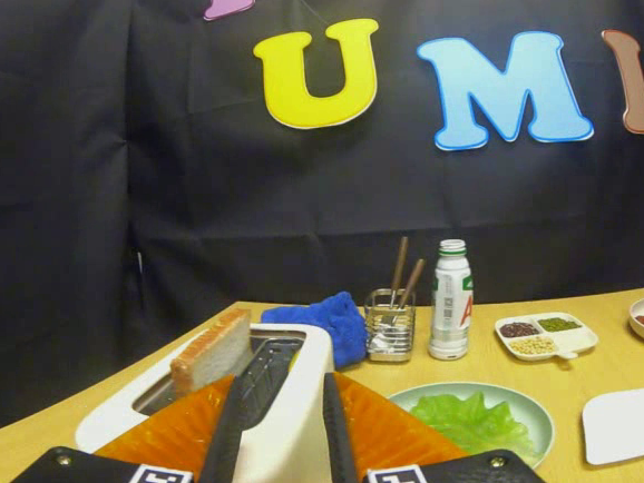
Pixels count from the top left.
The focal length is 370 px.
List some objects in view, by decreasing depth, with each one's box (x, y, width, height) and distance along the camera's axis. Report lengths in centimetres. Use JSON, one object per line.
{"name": "yellow letter U", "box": [253, 18, 126, 111], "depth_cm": 80.7}
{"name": "blue letter M", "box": [417, 32, 177, 118], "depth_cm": 58.2}
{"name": "blue cloth", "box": [261, 292, 104, 76], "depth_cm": 56.6}
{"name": "metal utensil holder", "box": [364, 288, 52, 74], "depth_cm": 52.2}
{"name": "white bottle", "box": [428, 239, 44, 120], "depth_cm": 47.2}
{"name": "white divided dish", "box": [495, 312, 103, 49], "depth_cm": 42.3}
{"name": "green lettuce", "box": [411, 392, 127, 75], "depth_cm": 28.8}
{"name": "green plate", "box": [389, 382, 166, 87], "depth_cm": 25.1}

